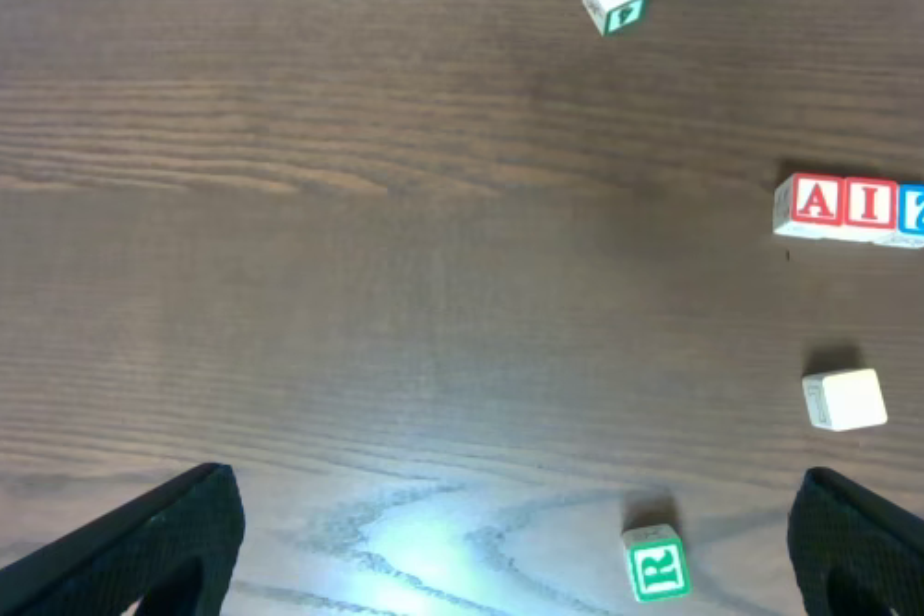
### Shift the hand to face the cube @ <659, 570>: how much over and up or down? Use centimetres. Round it. Positive means right and up.
(+8, -20)

### distance gripper fingertips→the block @ <843, 393>? Use centimetres. Round it.
30

### How far does the arm still need to advance before the fingertips are even with the cube @ <659, 570>? Use centimetres. Round it.
15

